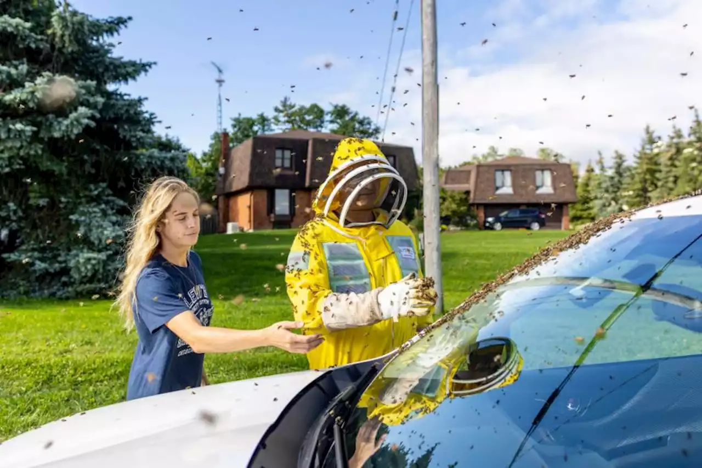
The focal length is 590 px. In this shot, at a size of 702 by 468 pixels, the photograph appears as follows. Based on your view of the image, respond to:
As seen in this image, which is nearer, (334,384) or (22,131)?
(334,384)

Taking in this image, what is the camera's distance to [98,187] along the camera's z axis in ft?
38.9

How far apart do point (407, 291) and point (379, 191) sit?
71 cm

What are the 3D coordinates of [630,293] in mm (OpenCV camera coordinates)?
(815, 173, 1729)

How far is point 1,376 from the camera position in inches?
233

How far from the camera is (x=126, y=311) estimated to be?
8.73 feet

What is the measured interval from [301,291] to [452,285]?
1032cm

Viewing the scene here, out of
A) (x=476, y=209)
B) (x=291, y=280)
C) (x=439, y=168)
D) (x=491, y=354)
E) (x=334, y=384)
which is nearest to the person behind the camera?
(x=491, y=354)

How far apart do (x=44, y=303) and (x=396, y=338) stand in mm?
10230

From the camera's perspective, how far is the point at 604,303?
165cm

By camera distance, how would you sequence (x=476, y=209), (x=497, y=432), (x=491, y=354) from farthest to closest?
(x=476, y=209) > (x=491, y=354) > (x=497, y=432)

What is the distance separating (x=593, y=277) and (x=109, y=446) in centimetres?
152

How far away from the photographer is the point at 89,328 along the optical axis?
835 cm

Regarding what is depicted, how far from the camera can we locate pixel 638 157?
47312 millimetres

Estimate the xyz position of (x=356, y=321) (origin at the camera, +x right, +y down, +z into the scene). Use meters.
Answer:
(0.02, 0.35, 2.36)

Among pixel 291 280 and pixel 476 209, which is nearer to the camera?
pixel 291 280

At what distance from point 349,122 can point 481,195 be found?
1371 centimetres

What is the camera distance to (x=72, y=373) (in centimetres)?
593

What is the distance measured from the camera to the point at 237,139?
55281mm

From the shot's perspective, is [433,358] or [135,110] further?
[135,110]

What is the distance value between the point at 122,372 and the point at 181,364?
156 inches

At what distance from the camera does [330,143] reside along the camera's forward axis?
3706 centimetres

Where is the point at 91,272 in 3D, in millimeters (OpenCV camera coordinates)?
(-4915, 728, 11258)
